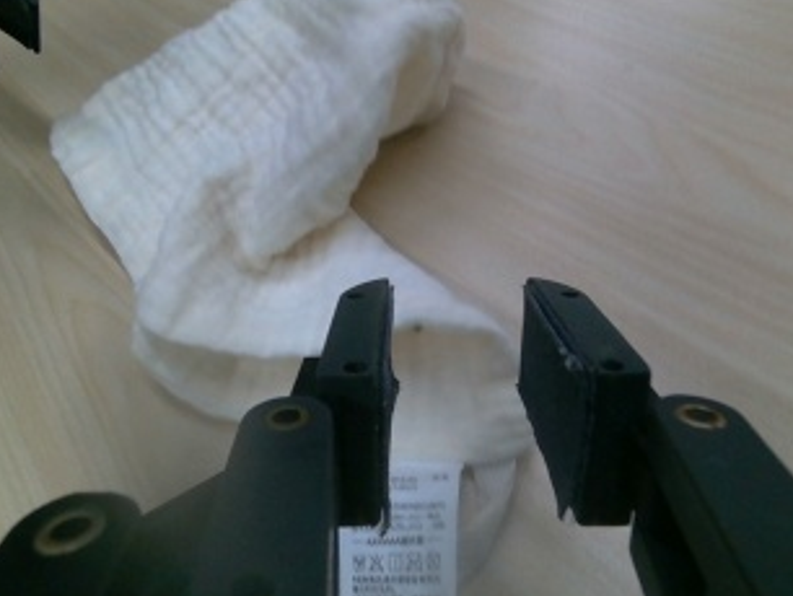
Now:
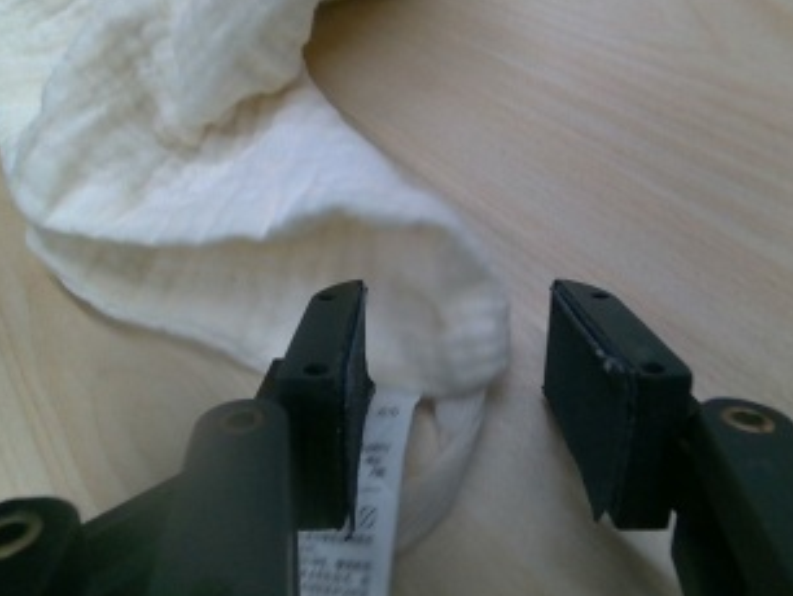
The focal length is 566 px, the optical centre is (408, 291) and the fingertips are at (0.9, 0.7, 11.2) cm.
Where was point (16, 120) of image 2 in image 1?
[142, 256]
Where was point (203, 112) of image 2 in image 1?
[273, 246]
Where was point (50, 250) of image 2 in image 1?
[158, 358]
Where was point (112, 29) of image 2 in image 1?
[208, 185]
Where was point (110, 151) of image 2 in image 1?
[209, 278]
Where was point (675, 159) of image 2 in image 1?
[650, 280]
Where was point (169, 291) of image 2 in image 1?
[252, 391]
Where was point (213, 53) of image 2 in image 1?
[287, 206]
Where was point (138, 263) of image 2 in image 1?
[226, 368]
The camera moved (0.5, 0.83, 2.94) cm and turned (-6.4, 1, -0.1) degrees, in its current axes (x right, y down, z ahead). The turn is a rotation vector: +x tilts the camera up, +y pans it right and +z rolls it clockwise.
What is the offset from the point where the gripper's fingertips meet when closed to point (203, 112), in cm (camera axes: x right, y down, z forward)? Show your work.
In image 1: (273, 246)
Lens distortion: small
With the camera's turn undone = (273, 246) rotated by (6.4, -1, 0.1) degrees = (260, 181)
Disparity in y = 181 - 112 = 69 px
Pixels from centre = 181 - 291 = -110 px
Depth = (focal length * move down - pixels from centre * move ahead) / disparity = (566 * 0.83 - (-110) * 2.94) / 69 = (469.78 - (-323.4)) / 69 = 793.18 / 69 = 11.5 cm
Right of the camera = (x - centre x) * depth / focal length = (203 - 408) * 11.5 / 566 = -4.2 cm
Down from the camera = (y - centre y) * depth / focal length = (112 - 291) * 11.5 / 566 = -3.6 cm
From the fingertips = (right, down, depth) - fingertips = (-4.2, -3.6, 11.5) - (0.9, 0.7, 11.2) = (-5.1, -4.3, 0.3) cm
Between the fingers? no
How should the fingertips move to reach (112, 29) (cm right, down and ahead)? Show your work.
In image 1: (208, 185)
Lens distortion: small
With the camera's turn undone = (208, 185) rotated by (6.4, -1, 0.1) degrees = (191, 117)
Disparity in y = 117 - 29 = 88 px
Pixels from centre = 117 - 291 = -174 px
Depth = (focal length * move down - pixels from centre * move ahead) / disparity = (566 * 0.83 - (-174) * 2.94) / 88 = (469.78 - (-511.56)) / 88 = 981.34 / 88 = 11.2 cm
Right of the camera = (x - centre x) * depth / focal length = (112 - 408) * 11.2 / 566 = -5.9 cm
Down from the camera = (y - centre y) * depth / focal length = (29 - 291) * 11.2 / 566 = -5.2 cm
From the fingertips = (right, down, depth) - fingertips = (-5.9, -5.2, 11.2) - (0.9, 0.7, 11.2) = (-6.8, -5.9, 0.0) cm
Between the fingers? no
